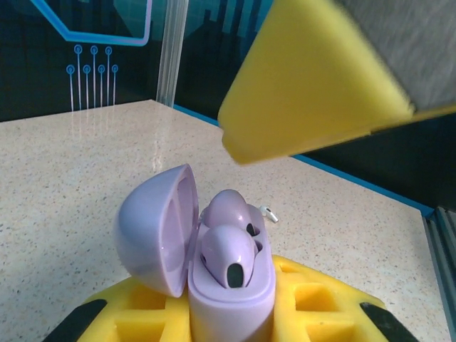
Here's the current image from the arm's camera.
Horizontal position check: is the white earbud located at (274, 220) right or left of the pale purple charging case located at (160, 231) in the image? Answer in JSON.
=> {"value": "right"}
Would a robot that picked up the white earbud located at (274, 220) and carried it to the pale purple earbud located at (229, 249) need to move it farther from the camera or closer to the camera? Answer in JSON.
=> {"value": "closer"}
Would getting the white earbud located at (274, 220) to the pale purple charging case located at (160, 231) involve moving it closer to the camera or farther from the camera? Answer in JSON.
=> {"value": "closer"}
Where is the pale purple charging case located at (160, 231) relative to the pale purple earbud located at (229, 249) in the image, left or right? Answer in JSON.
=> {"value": "left"}
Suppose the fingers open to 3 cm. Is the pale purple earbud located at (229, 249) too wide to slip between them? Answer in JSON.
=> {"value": false}
